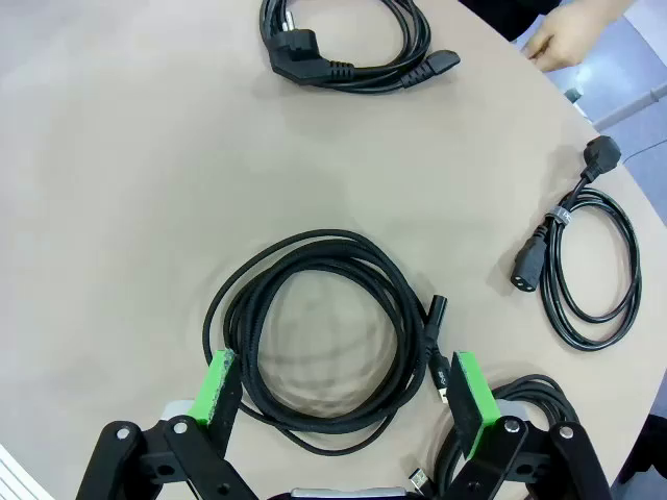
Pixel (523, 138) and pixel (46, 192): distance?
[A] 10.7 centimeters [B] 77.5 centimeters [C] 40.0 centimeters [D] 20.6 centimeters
C
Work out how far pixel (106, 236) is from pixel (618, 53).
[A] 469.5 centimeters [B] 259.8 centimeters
B
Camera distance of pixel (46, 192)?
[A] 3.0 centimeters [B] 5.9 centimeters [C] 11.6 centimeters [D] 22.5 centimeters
D
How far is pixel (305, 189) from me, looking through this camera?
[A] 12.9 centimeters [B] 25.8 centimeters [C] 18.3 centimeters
B
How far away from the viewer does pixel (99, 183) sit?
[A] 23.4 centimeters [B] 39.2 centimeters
A
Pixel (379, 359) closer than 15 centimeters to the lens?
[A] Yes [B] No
B
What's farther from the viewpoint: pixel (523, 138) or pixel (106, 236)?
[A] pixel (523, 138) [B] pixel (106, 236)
A
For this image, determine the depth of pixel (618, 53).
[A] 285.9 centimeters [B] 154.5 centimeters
B
